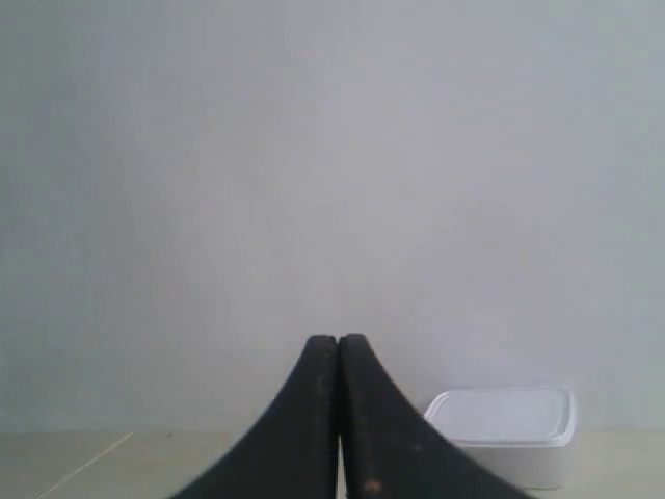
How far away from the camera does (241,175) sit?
2.414ft

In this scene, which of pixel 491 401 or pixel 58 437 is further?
pixel 58 437

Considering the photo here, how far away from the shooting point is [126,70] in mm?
749

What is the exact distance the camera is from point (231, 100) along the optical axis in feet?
2.330

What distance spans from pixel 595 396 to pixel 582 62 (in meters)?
0.393

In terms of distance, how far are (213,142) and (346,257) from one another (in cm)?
25.2

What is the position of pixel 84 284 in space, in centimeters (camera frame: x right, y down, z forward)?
(-41.9, 9.4, 87.8)

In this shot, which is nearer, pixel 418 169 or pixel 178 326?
pixel 418 169

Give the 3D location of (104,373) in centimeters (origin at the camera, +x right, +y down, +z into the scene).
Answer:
(-39.9, 25.4, 90.8)

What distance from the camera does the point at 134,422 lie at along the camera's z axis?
0.910 meters

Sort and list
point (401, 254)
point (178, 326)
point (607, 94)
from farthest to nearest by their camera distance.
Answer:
point (178, 326)
point (401, 254)
point (607, 94)

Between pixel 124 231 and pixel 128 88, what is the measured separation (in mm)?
223

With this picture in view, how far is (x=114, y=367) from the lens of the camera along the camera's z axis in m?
0.897

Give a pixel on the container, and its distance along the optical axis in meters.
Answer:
(506, 435), 0.581 meters

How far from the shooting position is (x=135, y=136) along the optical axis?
0.775 meters

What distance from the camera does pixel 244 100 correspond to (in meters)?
0.704

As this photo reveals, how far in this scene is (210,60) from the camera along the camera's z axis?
70.3 cm

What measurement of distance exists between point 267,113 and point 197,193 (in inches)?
6.58
